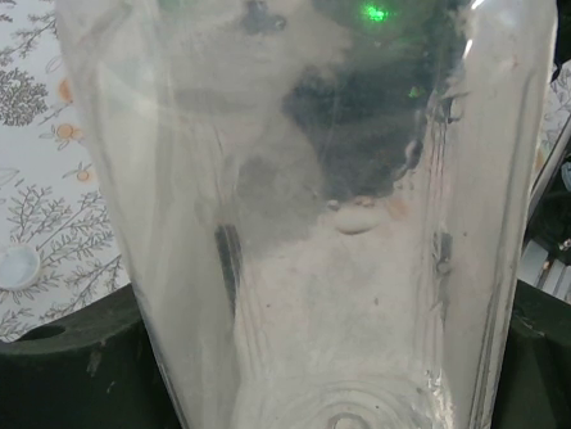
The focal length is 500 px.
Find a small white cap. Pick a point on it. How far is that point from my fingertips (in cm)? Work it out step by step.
Where the fingertips would meet: pixel (336, 239), depth ~ 14.9 cm
Small white cap: pixel (13, 265), depth ~ 34.2 cm
Ahead = object depth - fingertip depth = 34.2 - 14.9 = 19.3 cm
Right of the fingertips ~ -22.0 cm
Down from the fingertips ~ 4.3 cm
Distance = sqrt(ahead**2 + right**2 + down**2) = sqrt(19.3**2 + (-22.0)**2 + 4.3**2) = 29.6 cm
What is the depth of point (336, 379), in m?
0.06
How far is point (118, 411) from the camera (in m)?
0.07
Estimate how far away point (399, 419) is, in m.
0.06
